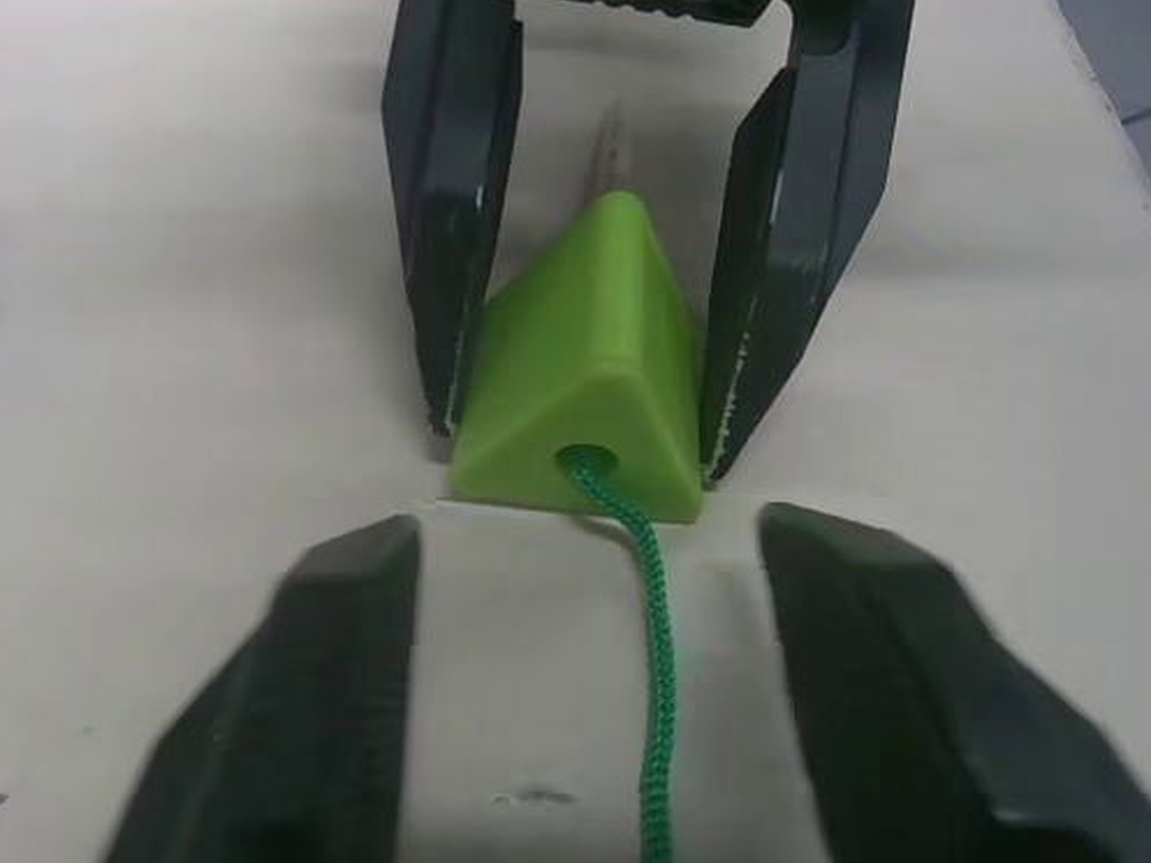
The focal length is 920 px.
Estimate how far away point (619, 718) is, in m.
0.098
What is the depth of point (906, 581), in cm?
7.3
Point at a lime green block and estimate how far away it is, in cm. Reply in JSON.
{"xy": [584, 362], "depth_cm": 9.8}
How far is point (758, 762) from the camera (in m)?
0.095
